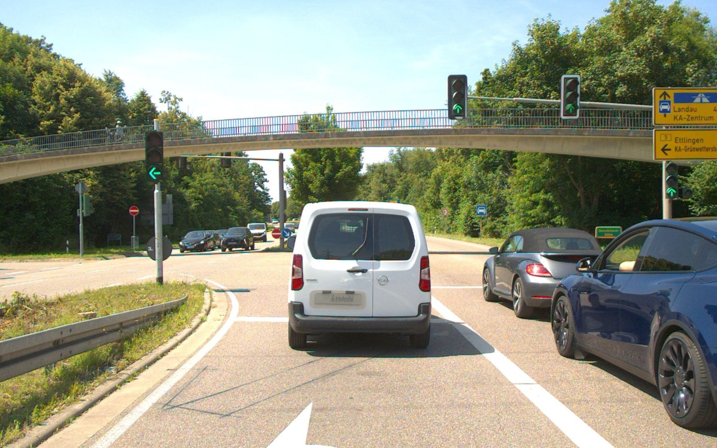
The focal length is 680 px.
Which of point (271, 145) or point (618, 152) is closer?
point (618, 152)

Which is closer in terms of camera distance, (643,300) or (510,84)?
(643,300)

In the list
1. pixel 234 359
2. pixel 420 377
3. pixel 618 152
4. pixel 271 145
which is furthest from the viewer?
pixel 271 145

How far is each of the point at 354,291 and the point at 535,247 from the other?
4.82 metres

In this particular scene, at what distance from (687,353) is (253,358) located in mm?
4609

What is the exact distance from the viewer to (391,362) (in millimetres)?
7829

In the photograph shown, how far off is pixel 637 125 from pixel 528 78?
21.2ft

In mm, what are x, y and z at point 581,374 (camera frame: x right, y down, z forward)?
(2325, 1499, 7075)

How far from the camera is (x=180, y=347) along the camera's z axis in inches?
339

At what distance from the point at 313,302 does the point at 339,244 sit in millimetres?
1656

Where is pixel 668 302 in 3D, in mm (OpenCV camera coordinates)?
(2601, 627, 5677)

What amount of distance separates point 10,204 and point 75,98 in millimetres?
11191

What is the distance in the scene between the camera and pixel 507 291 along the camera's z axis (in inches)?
497

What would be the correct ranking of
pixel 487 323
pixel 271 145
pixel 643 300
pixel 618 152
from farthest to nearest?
pixel 271 145, pixel 618 152, pixel 487 323, pixel 643 300

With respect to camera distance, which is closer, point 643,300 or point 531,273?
point 643,300

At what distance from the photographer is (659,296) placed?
585 cm

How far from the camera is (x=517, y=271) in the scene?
36.4 ft

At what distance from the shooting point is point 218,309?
12562mm

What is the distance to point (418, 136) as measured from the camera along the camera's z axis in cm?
3675

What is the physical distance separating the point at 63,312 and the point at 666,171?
44.8 metres

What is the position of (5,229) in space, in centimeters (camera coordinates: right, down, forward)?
(-2622, 40, 5119)

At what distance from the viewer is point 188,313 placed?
1083cm

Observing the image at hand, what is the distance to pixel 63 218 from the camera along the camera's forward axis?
5371 cm
